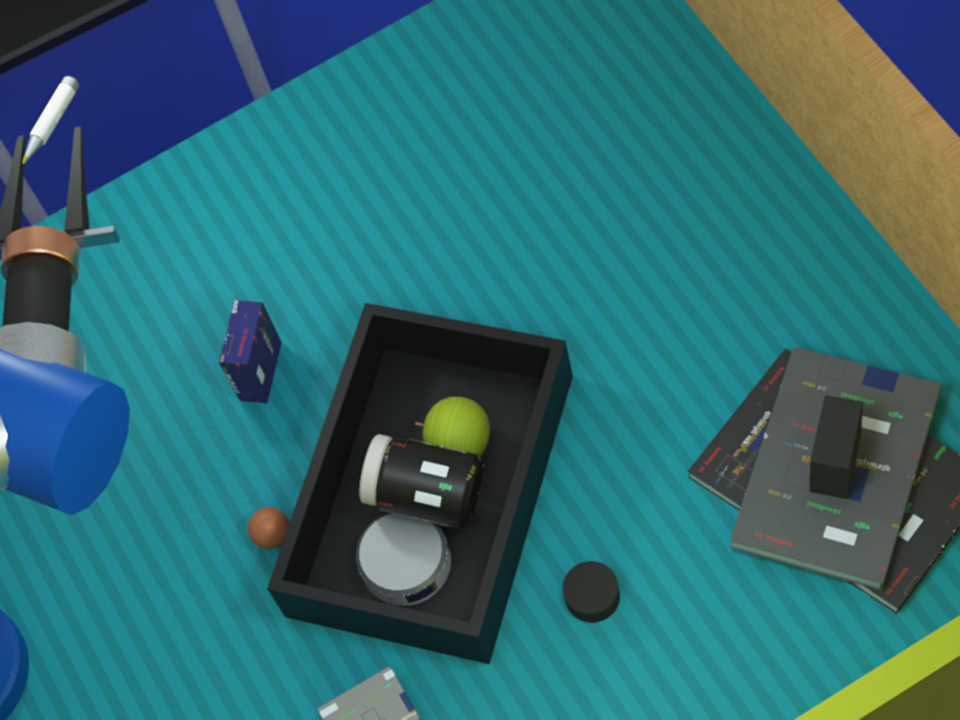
depth reading for the can at (403,559) (m): 1.88
the cap at (591,591) distance to camera (m): 1.86
camera range to the surface at (777,343) (m): 1.97
depth diff the surface at (347,139) - the jar at (421,480) (m): 0.30
estimated depth of the ball at (268,527) (m): 1.92
point-to-point distance the ball at (268,527)–the jar at (421,480) (m): 0.17
measured depth of the surface at (300,611) (m): 1.88
